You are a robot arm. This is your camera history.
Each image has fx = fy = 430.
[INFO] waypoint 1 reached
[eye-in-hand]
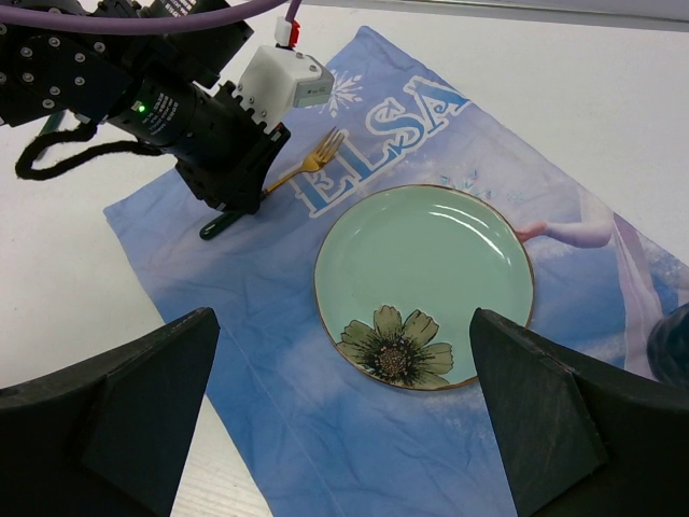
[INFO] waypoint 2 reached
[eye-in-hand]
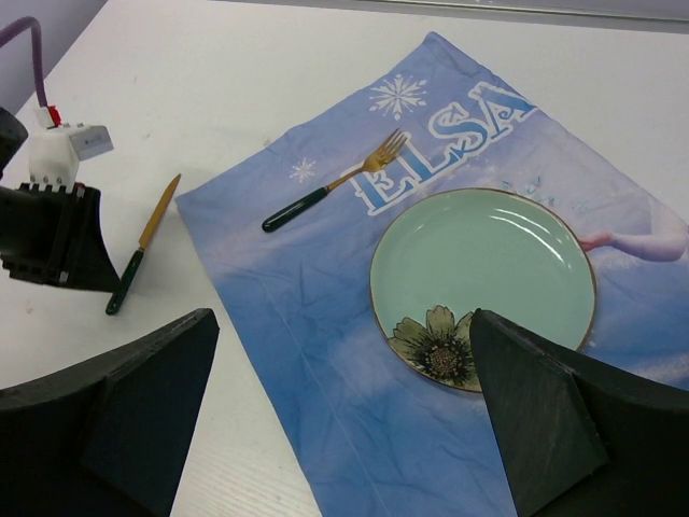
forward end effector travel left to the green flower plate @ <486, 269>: 173 mm.
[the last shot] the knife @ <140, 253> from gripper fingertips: 430 mm.
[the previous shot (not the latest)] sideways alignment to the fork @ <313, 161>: Left: 34 mm.
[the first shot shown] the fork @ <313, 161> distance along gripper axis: 310 mm.
